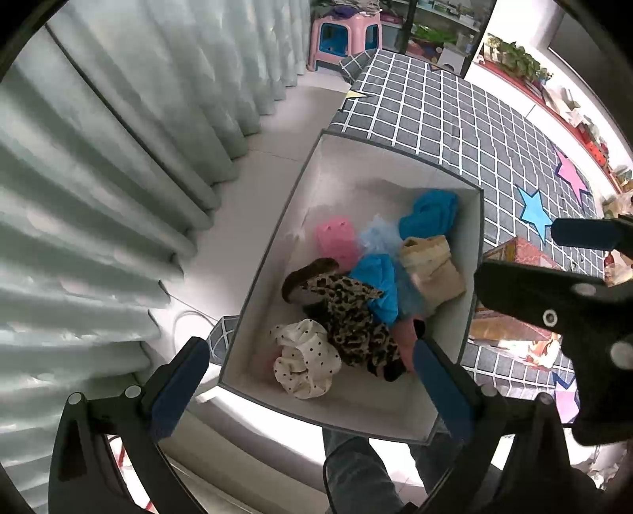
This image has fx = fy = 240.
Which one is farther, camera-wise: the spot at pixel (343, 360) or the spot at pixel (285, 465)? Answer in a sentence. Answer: Between the spot at pixel (285, 465) and the spot at pixel (343, 360), the one that lies farther from the camera is the spot at pixel (285, 465).
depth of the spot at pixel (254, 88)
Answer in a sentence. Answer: The spot at pixel (254, 88) has a depth from the camera of 0.812m.
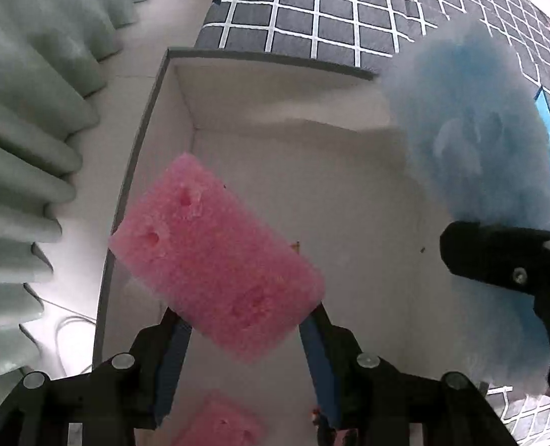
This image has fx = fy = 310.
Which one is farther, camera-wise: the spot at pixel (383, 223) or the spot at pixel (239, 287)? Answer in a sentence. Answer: Between the spot at pixel (239, 287) and the spot at pixel (383, 223), the one that lies farther from the camera is the spot at pixel (383, 223).
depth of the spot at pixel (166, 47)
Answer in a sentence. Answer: The spot at pixel (166, 47) has a depth from the camera of 0.834m.
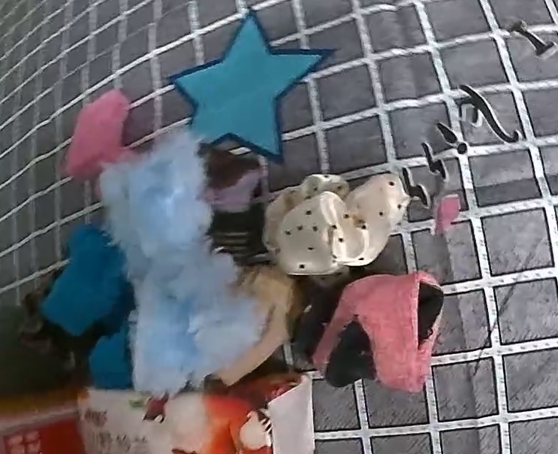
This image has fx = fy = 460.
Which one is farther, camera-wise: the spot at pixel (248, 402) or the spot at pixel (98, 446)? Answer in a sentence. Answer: Between the spot at pixel (98, 446) and the spot at pixel (248, 402), the one that lies farther from the camera is the spot at pixel (98, 446).
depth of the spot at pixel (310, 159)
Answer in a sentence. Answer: The spot at pixel (310, 159) has a depth from the camera of 0.295m.
